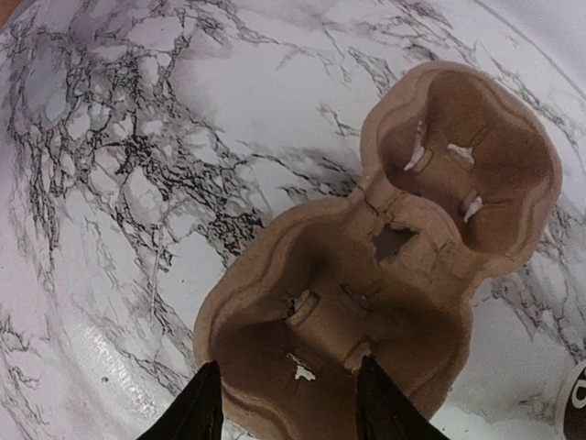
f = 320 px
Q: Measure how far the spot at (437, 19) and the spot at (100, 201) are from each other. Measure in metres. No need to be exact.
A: approximately 0.29 m
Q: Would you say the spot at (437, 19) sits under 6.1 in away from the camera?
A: no
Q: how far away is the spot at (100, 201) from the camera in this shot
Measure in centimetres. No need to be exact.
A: approximately 18 cm
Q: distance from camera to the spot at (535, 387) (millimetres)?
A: approximately 138 mm
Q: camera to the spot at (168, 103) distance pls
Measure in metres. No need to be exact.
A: approximately 0.20 m
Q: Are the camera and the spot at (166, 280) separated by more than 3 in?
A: yes
